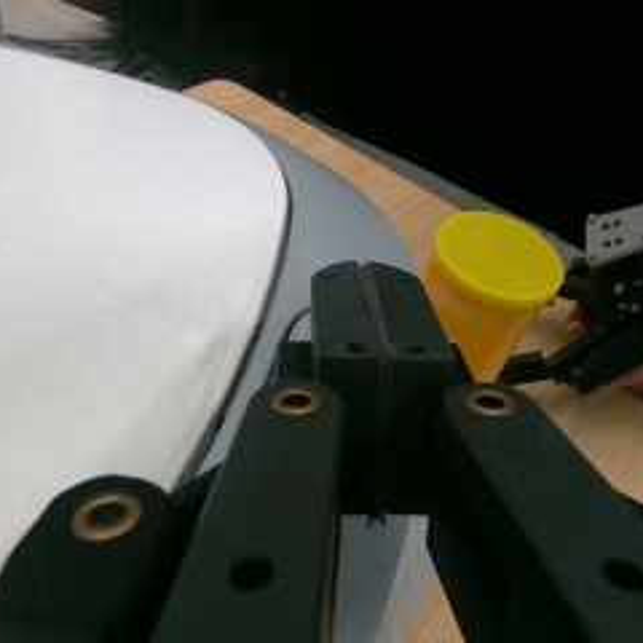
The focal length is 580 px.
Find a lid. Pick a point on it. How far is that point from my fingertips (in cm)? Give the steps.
Where the fingertips would meet: at (371, 360), depth ≈ 11.4 cm
Lid: at (496, 261), depth ≈ 30.8 cm
Ahead = object depth − fingertip depth = 30.8 − 11.4 = 19.4 cm
Right of the fingertips ≈ 8.3 cm
Down from the fingertips ≈ -4.0 cm
Total distance = √(ahead² + right² + down²) = √(19.4² + 8.3² + (-4.0)²) = 21.5 cm
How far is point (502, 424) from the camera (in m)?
0.071
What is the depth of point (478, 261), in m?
0.306
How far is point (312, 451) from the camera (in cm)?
6.5
